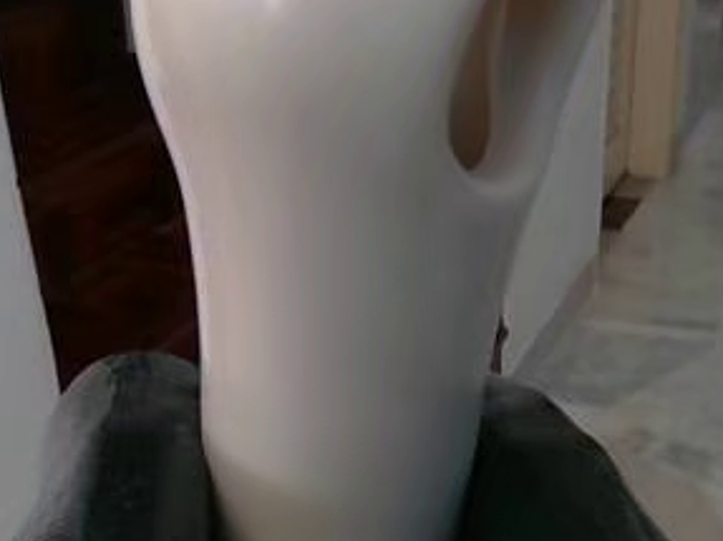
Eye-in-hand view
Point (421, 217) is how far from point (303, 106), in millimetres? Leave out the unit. 10
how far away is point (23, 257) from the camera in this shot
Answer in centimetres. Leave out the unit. 62.2
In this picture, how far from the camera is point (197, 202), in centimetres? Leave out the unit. 6.4
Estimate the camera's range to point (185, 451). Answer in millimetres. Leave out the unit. 69
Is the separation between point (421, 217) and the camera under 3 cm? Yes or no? No.
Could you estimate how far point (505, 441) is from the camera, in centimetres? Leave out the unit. 7.5
